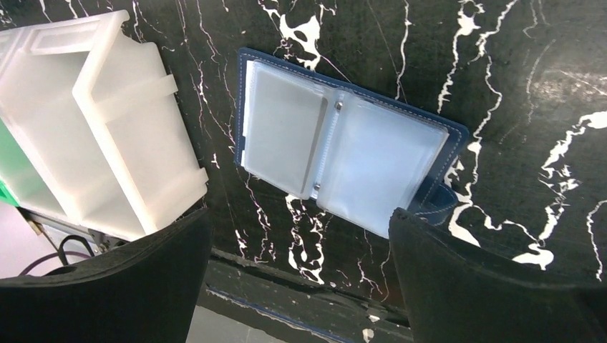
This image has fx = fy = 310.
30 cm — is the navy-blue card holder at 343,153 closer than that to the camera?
Yep.
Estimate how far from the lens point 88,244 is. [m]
0.505 m.
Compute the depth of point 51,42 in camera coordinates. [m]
0.240 m.
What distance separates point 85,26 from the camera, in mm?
224 mm.
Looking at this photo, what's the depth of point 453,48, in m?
0.163 m.
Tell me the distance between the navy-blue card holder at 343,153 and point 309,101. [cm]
4.3 cm.
